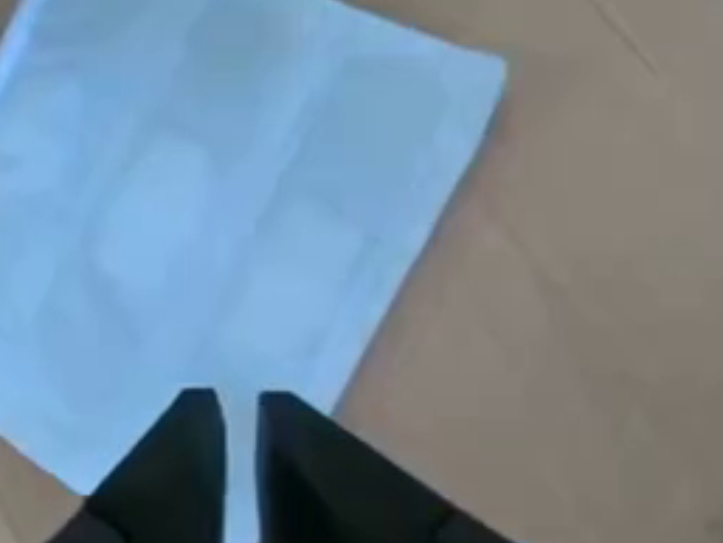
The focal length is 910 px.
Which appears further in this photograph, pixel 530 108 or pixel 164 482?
pixel 530 108

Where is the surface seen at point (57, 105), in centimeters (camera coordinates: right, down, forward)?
(-5.4, -3.0, 15.7)

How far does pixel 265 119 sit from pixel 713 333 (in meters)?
0.071

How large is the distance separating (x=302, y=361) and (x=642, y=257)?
5.0cm

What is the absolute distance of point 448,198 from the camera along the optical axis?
14.2cm

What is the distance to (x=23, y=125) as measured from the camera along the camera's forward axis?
15.7 cm

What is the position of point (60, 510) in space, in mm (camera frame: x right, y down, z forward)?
(-50, 40, 147)

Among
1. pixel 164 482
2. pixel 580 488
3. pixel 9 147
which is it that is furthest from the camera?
pixel 9 147

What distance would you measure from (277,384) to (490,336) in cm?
3.3

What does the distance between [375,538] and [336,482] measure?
0.010 meters

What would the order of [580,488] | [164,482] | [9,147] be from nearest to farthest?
[164,482] → [580,488] → [9,147]

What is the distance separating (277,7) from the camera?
0.496 ft

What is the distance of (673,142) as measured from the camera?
138 millimetres

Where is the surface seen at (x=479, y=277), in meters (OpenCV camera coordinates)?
(0.016, 0.001, 0.140)

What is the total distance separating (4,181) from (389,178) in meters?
0.069

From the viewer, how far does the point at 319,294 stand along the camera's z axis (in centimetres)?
14.4

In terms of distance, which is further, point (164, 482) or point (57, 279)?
point (57, 279)

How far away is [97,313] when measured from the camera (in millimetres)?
150

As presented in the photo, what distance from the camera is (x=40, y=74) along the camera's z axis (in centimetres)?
15.8

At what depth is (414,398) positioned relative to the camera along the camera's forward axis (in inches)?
5.47

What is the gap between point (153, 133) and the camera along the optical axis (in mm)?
152
